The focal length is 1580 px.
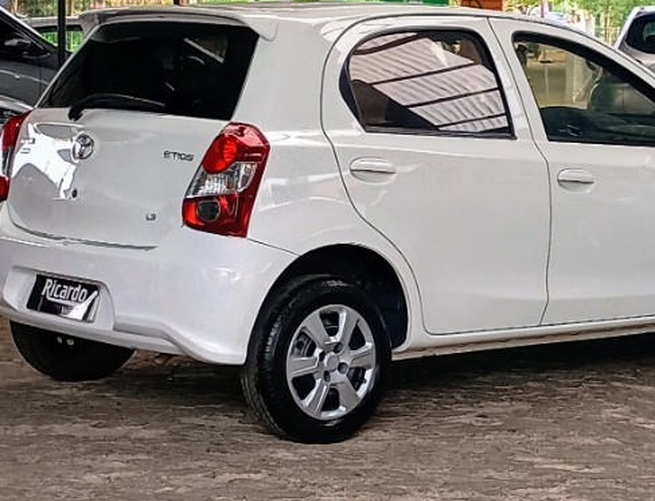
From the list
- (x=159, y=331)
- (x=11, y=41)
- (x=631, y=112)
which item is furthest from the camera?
(x=11, y=41)

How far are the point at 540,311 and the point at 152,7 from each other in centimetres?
197

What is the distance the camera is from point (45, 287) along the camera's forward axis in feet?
19.9

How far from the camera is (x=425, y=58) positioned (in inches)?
244

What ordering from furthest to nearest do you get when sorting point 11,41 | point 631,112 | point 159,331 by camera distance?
point 11,41 > point 631,112 > point 159,331

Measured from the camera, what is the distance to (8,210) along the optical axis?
636 centimetres

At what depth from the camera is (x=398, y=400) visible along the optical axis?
262 inches

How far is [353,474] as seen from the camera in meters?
5.46

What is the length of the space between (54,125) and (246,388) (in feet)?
4.35

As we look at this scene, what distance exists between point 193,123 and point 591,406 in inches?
83.2

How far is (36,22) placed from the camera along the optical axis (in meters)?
19.1

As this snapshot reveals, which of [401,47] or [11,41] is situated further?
[11,41]

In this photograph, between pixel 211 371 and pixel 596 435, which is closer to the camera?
pixel 596 435

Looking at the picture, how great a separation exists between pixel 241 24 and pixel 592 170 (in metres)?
1.66

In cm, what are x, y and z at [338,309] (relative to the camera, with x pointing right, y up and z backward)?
(4, -21, -581)

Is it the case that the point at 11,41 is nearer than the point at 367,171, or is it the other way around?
the point at 367,171

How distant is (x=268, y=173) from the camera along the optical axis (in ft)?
18.3

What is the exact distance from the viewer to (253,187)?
5560 mm

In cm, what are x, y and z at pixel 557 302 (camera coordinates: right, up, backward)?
(95, -21, -648)

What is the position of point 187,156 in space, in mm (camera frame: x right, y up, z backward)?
(-497, 333, -5641)

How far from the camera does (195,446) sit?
5857 millimetres

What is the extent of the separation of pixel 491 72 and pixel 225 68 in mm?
1198

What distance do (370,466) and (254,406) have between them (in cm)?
49
